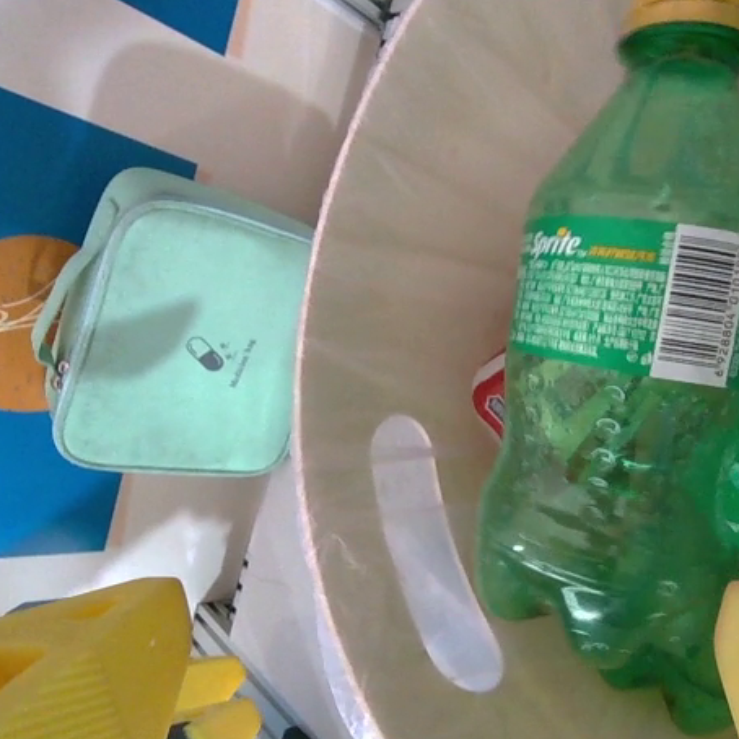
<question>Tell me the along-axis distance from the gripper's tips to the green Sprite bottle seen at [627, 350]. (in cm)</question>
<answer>approx. 5.5 centimeters</answer>
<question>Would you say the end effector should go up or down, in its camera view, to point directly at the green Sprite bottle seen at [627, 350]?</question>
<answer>up</answer>
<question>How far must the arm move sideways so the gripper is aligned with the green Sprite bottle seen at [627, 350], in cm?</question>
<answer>right by 3.7 centimeters</answer>
